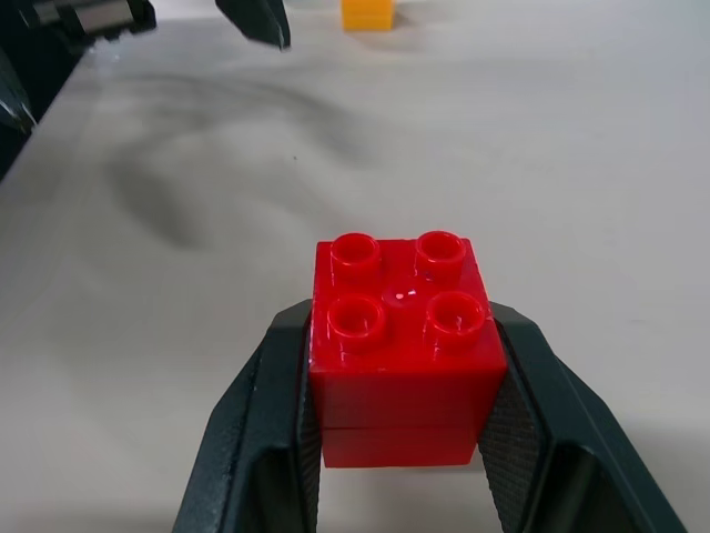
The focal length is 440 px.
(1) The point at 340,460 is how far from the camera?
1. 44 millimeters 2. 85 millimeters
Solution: 2. 85 millimeters
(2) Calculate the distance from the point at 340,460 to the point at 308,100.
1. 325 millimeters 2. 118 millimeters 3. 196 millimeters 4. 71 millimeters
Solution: 3. 196 millimeters
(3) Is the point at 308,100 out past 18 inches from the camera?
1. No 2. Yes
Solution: 1. No
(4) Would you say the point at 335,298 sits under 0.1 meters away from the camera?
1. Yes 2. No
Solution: 1. Yes
